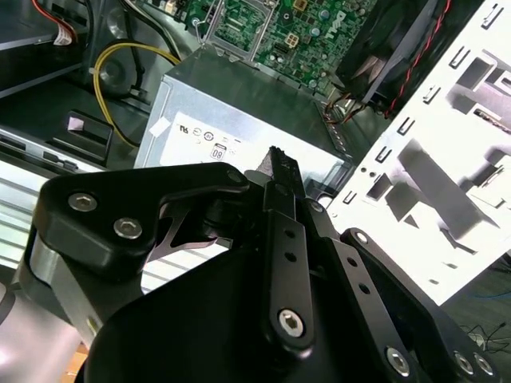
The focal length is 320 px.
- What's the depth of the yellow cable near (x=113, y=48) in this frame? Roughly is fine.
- approximately 27 centimetres
